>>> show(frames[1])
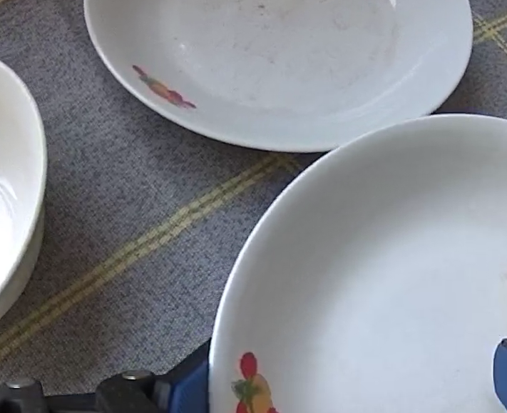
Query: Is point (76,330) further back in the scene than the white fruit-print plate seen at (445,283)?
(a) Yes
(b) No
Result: a
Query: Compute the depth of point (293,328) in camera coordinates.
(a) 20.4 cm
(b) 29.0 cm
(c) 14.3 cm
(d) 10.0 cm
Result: c
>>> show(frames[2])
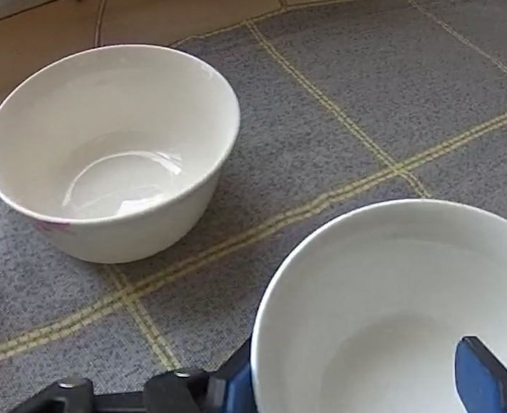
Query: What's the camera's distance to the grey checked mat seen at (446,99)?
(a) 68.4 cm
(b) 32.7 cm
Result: b
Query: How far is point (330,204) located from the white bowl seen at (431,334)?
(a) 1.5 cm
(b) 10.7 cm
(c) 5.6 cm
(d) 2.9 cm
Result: b
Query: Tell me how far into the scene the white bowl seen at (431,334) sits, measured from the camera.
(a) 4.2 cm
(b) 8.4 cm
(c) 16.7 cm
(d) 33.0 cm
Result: c
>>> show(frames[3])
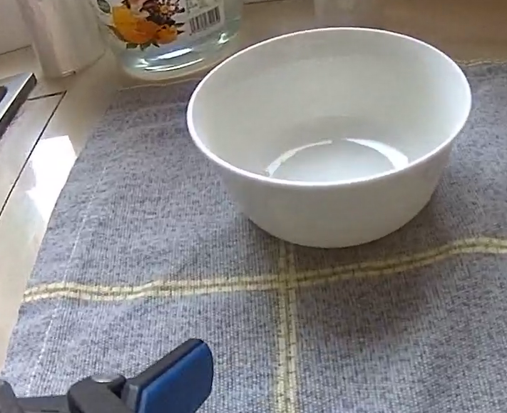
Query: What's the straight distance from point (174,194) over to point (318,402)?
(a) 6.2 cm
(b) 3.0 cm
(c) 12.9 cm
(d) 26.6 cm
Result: c
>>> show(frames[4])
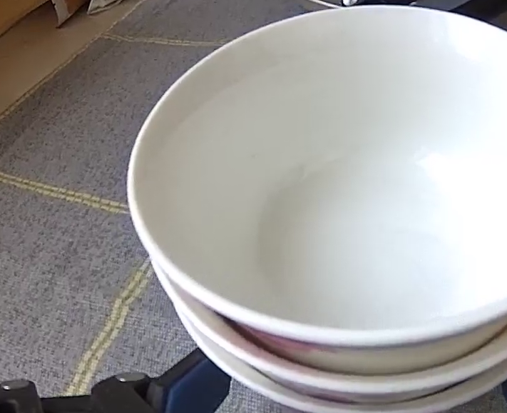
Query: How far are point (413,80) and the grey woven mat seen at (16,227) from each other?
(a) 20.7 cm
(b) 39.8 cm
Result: a
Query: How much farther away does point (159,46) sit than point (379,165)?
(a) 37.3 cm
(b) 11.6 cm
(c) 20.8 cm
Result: c
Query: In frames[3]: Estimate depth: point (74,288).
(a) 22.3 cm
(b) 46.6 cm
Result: a
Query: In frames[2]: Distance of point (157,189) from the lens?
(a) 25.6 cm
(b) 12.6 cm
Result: a
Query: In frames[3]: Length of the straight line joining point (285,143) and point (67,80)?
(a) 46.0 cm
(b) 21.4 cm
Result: b
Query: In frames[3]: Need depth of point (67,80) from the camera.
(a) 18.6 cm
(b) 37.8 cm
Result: b
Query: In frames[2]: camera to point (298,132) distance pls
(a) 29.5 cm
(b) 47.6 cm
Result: a
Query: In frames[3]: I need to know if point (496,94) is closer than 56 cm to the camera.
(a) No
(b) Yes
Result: b
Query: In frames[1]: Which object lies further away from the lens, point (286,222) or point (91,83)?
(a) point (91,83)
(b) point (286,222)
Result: a
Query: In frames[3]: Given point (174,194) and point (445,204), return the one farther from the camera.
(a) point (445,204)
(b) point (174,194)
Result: b
